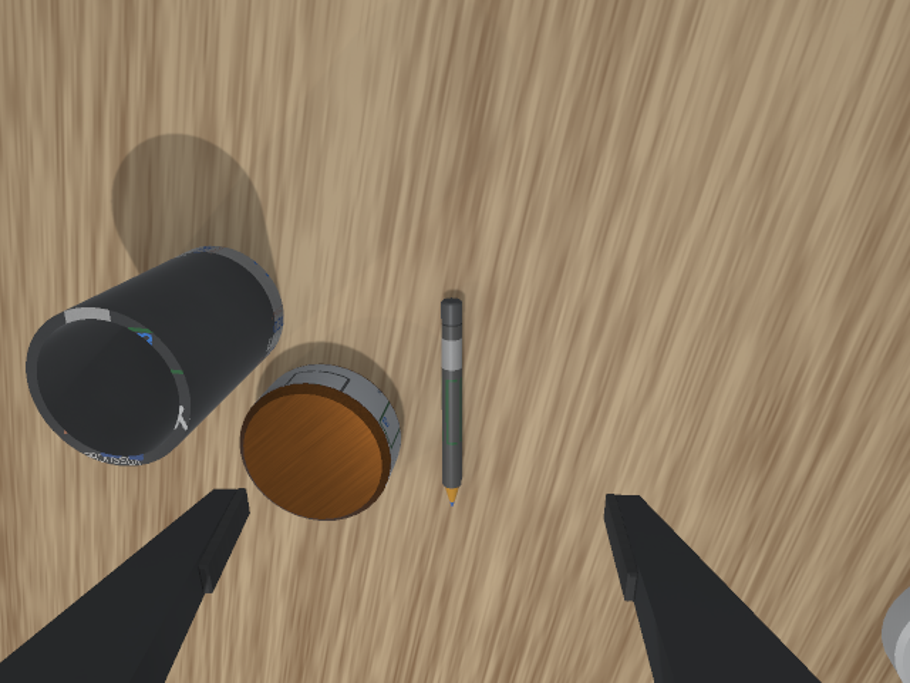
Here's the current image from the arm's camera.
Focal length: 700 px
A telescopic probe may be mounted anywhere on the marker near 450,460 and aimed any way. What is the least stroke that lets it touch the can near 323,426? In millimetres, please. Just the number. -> 24
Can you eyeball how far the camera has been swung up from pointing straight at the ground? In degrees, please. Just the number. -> 22
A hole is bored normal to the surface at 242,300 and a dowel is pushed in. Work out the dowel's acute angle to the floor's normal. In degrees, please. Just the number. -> 90
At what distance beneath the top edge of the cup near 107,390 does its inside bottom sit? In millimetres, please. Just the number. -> 101
